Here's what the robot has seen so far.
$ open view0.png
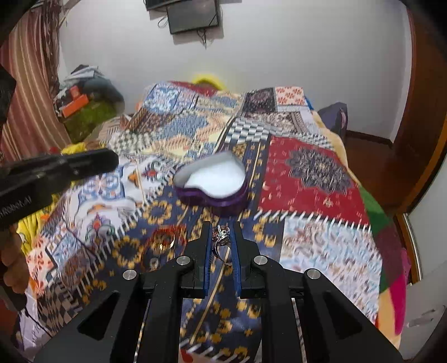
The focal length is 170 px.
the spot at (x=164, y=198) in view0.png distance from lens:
25.0 cm
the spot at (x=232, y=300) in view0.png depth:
12.8 cm
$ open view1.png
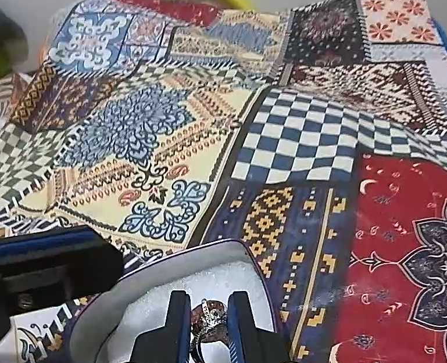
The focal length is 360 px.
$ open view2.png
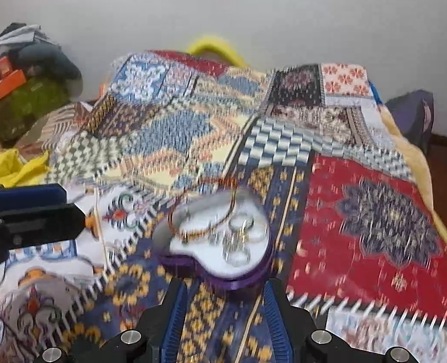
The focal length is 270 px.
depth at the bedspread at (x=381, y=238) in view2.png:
20.1 cm
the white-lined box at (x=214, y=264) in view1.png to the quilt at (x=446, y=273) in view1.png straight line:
12.3 cm
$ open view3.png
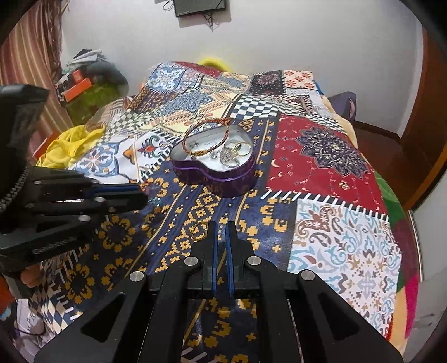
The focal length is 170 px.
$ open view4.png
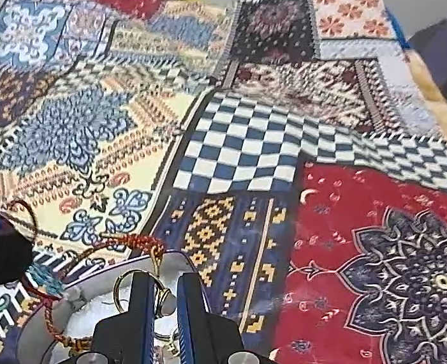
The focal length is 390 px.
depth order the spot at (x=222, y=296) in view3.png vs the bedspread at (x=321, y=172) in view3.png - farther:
the bedspread at (x=321, y=172) in view3.png
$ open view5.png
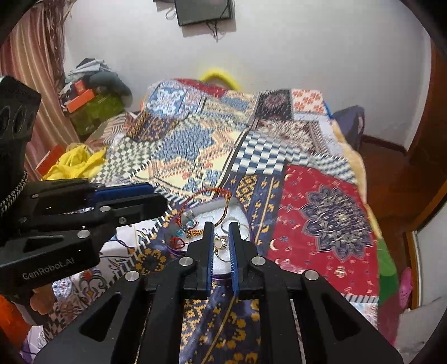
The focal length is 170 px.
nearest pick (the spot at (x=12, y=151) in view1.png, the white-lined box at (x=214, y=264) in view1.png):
the white-lined box at (x=214, y=264) in view1.png
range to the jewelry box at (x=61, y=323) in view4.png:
17.7 cm
